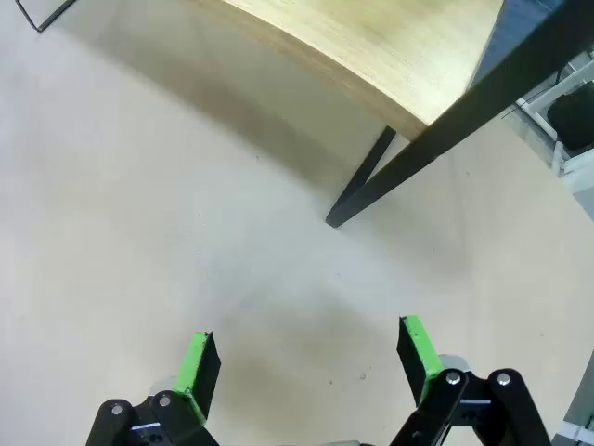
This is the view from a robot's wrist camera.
(1) the depth at point (201, 300) (inches)? Answer in a sentence.
Solution: Measured from the camera, point (201, 300) is 9.8 inches away.
(2) Could you check if point (522, 341) is closer to the camera than 20 inches? (Y/N)
Solution: Y
(3) Tell me the distance from the viewpoint to point (526, 224). (Unit: inches) Answer in a sentence.
Solution: From the lens, point (526, 224) is about 9.9 inches away.
(4) Depth estimate for point (137, 332), please. (Unit: inches) Answer in a sentence.
Solution: Point (137, 332) has a depth from the camera of 9.7 inches.
(5) In this picture, how far from the camera is point (71, 179) (inches)? Answer in a sentence.
Solution: The z-distance from the camera to point (71, 179) is 10.6 inches.
(6) What's the z-distance of point (109, 360) from the camera (inches)? Answer in a sentence.
Solution: The distance between the lens and point (109, 360) is 9.5 inches.
